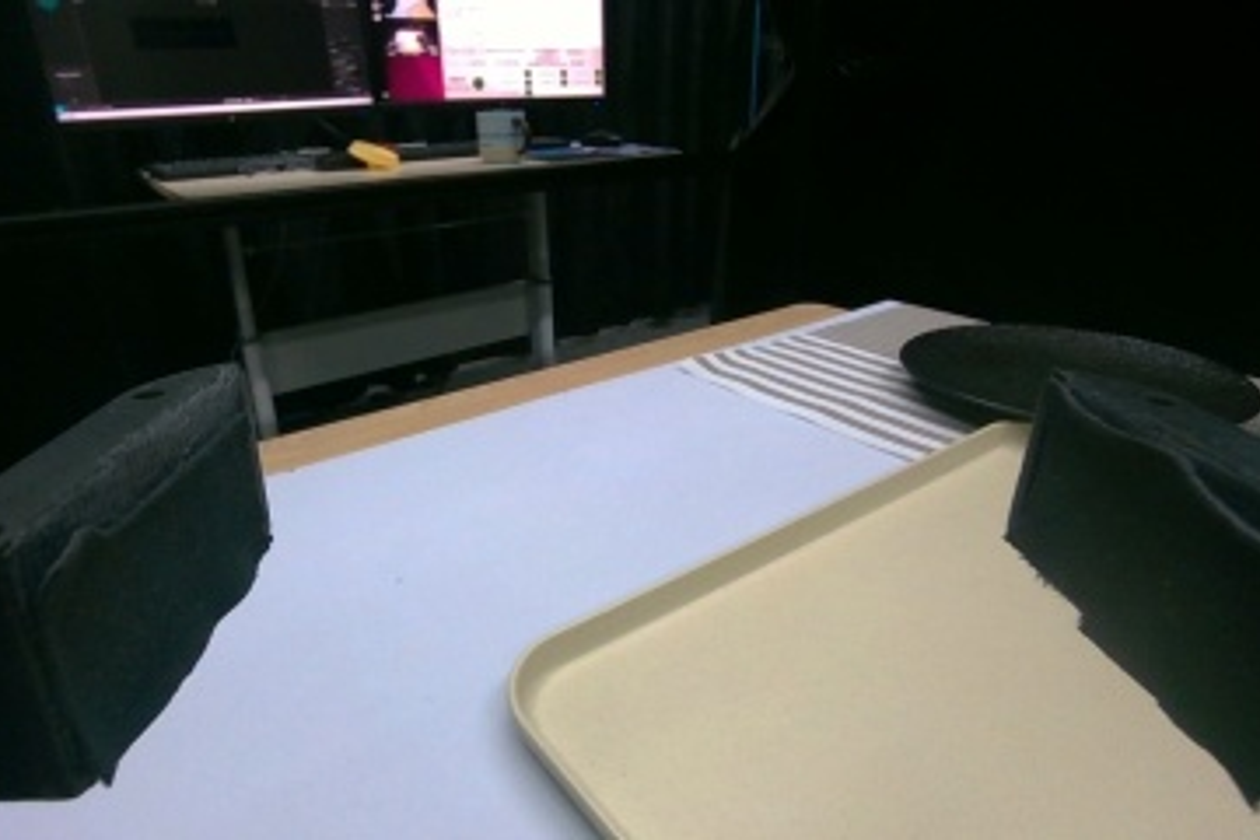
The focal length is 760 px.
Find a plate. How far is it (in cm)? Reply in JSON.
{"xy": [985, 365], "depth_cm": 54.8}
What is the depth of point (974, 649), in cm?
29.0
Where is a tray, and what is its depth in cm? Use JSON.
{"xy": [855, 687], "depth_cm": 27.3}
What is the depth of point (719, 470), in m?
0.440
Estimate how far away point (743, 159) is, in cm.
155.9
